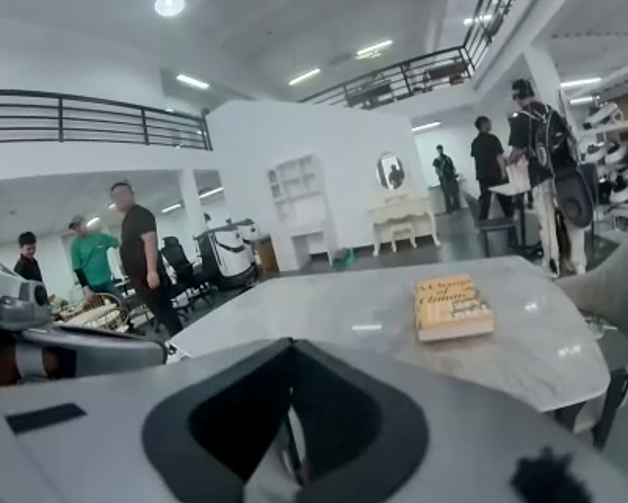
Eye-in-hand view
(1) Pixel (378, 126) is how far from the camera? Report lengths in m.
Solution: 3.350
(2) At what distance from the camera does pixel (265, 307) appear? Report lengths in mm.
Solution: 887
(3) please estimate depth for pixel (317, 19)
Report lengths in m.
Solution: 4.268
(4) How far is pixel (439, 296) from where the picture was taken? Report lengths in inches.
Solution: 21.7
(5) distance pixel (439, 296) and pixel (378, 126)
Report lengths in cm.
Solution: 356.7
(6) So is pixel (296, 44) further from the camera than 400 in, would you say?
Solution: no
